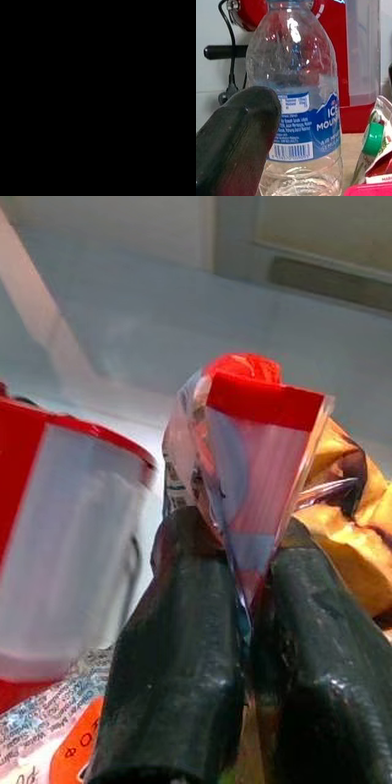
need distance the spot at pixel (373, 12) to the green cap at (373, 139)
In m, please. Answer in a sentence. The straight-line distance between the spot at pixel (373, 12) and the green cap at (373, 139) is 0.302 m.
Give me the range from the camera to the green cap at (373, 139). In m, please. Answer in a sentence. The green cap at (373, 139) lies at roughly 0.228 m from the camera.
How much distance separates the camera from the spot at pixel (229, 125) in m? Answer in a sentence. Along the camera's viewing axis, the spot at pixel (229, 125) is 0.072 m out.
